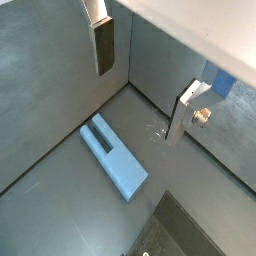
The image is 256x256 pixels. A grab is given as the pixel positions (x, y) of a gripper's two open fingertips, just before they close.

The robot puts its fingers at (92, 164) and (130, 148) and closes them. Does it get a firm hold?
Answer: Yes

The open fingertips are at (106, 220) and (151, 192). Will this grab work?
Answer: No

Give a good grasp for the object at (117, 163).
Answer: [[96, 171], [125, 141]]

